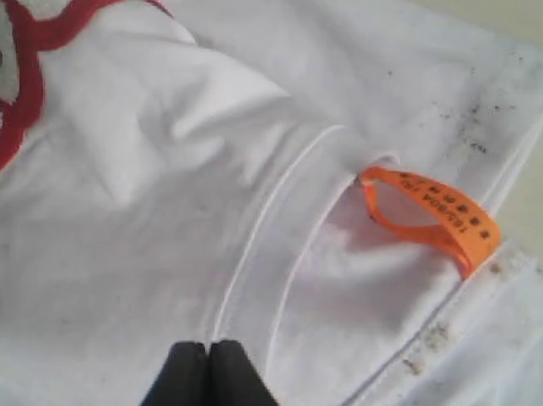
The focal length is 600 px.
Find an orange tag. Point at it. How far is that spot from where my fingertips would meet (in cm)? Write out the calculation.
Where the fingertips would meet: at (210, 388), depth ≈ 12.0 cm
Orange tag: at (466, 233), depth ≈ 18.2 cm
Forward = object depth − fingertip depth = 18.2 − 12.0 = 6.2 cm
Right of the fingertips ≈ 7.8 cm
Down from the fingertips ≈ -2.9 cm
Distance = √(forward² + right² + down²) = √(6.2² + 7.8² + (-2.9)²) = 10.4 cm
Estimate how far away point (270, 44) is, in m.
0.25
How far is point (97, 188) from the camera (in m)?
0.24
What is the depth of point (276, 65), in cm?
24.4
